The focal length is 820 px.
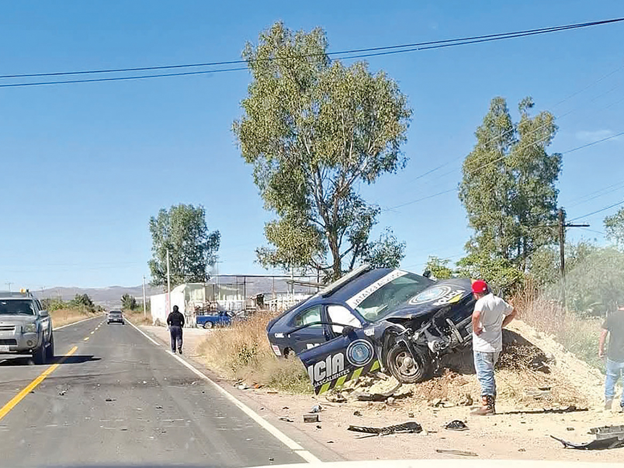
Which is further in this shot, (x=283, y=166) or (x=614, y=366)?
(x=283, y=166)

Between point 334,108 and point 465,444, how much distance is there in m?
24.3

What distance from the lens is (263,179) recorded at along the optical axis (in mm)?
33600

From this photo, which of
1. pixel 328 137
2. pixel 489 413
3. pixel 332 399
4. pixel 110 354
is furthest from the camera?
pixel 328 137

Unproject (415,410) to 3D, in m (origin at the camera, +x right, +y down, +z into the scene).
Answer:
(1.55, 2.64, 12.17)

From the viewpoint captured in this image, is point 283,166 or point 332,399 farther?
point 283,166

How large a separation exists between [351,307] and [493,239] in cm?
2890

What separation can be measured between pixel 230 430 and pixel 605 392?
5.44 m

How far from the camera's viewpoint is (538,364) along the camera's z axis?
13.8 m

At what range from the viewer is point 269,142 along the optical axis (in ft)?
107

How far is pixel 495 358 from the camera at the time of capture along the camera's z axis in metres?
11.3

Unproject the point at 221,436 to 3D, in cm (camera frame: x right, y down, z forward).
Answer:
(-112, 250, 1011)

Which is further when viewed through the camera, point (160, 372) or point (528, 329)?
point (160, 372)

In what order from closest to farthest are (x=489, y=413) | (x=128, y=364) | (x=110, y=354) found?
(x=489, y=413)
(x=128, y=364)
(x=110, y=354)

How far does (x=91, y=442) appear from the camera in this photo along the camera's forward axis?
962cm

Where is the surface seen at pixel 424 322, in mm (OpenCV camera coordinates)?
(1822, 1429, 13183)

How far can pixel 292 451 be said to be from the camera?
8.92m

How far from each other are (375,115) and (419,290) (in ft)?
61.1

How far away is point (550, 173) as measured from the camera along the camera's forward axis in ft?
141

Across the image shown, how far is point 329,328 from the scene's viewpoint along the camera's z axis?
15.1 meters

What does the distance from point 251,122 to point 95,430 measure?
23342mm

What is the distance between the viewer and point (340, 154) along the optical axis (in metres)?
32.5

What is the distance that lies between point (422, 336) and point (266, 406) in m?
2.77
